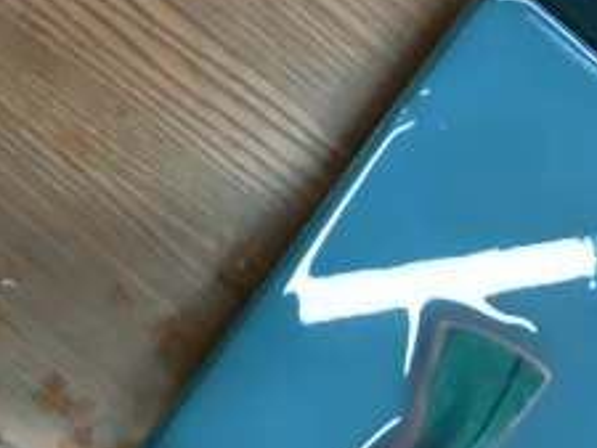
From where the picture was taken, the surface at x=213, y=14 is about 35 centimetres away.
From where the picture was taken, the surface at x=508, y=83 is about 36 centimetres away.
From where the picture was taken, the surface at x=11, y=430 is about 35 centimetres away.
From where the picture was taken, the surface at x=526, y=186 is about 36 centimetres away.
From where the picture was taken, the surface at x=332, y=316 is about 35 centimetres away.
